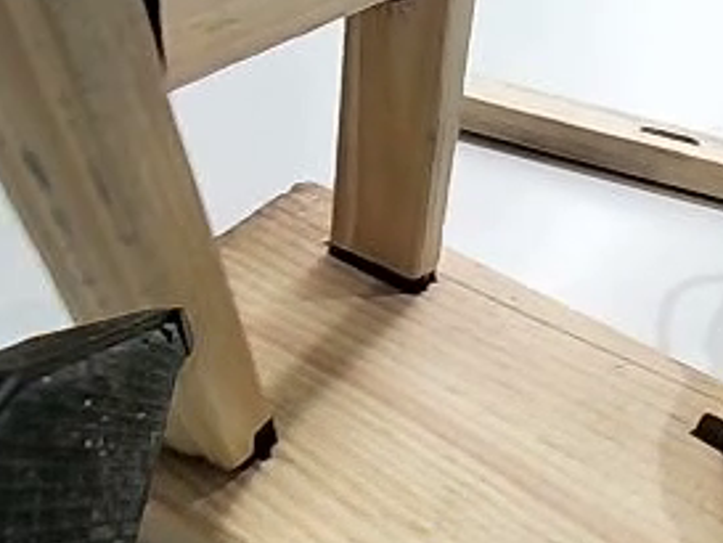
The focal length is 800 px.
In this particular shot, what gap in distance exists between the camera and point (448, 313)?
275 millimetres

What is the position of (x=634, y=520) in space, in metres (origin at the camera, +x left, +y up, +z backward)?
(-0.076, -0.069, -0.216)

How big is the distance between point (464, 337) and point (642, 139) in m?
0.173

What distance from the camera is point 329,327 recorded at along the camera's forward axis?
0.264 metres

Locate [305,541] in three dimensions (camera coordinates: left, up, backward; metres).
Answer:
(0.013, -0.066, -0.198)

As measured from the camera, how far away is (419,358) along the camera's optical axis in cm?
25.8

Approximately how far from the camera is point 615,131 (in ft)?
1.252

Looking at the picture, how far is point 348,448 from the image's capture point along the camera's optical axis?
0.224m

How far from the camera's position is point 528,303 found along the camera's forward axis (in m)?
0.285

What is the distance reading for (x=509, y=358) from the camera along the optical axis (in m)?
0.263

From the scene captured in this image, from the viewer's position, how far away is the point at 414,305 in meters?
0.276

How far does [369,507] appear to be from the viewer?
20.8 cm

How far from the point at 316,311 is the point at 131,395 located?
18.1cm

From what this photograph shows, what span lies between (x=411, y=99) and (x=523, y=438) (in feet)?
0.353

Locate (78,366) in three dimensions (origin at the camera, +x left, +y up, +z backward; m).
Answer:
(0.026, -0.009, -0.077)
